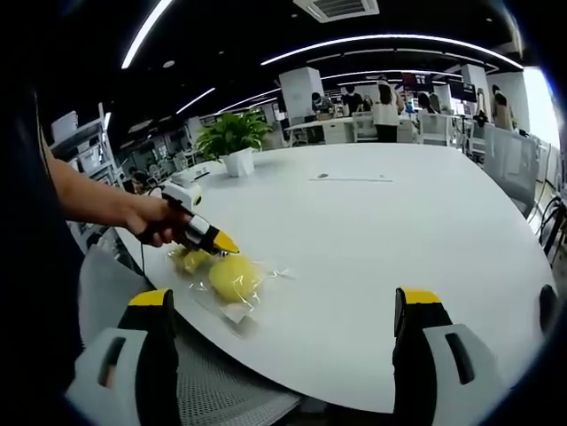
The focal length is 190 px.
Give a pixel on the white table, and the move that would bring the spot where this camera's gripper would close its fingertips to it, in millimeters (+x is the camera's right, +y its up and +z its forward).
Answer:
(390,222), offset (210, 28, 219)

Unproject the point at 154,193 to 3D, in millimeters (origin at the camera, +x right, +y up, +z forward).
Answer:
(-996, 118, 1176)

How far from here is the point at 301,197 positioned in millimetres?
541

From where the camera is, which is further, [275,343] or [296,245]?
[296,245]

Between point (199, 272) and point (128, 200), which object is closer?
point (128, 200)

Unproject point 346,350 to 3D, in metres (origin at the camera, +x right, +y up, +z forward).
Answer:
(0.072, -0.164, 0.163)

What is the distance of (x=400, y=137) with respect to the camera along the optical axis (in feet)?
7.63

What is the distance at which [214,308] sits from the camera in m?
0.26

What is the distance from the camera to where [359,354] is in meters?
0.15

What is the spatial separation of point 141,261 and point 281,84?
6.07m

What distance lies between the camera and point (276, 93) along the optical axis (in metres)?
5.29

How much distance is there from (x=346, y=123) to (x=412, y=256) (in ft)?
10.11

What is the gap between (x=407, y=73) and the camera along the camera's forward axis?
6.218ft

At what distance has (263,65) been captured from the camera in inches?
143.94

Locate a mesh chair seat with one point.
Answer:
(221, 390)

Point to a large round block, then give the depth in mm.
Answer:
[235, 276], 263 mm

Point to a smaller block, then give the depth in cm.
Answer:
(189, 260), 34.4 cm

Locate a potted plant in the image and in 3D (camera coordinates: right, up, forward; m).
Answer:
[232, 142], at (-0.242, 0.310, 0.805)

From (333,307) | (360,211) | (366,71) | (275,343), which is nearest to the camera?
(275,343)

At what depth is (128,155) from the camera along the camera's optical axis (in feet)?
13.71

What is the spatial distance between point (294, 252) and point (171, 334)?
0.29 meters

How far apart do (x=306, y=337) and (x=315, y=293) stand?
7.3cm
